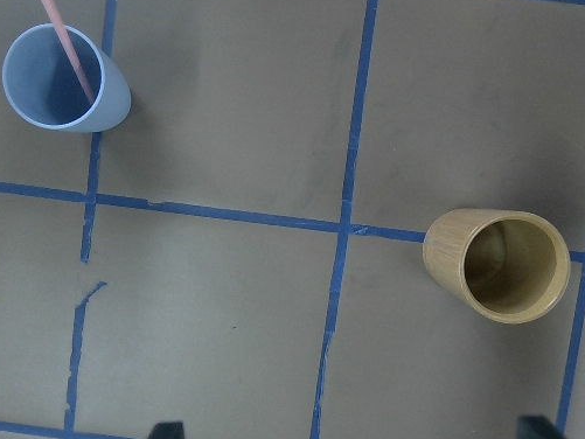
**Question:** How far away does the spot at pixel x=148, y=75 sit from the point where this was shot, in cm? Reply in plain English.
**Answer:** Around 52.2 centimeters.

**Question:** Point to any cup, then give the depth in cm.
**Answer:** x=63, y=77, 49.3 centimeters

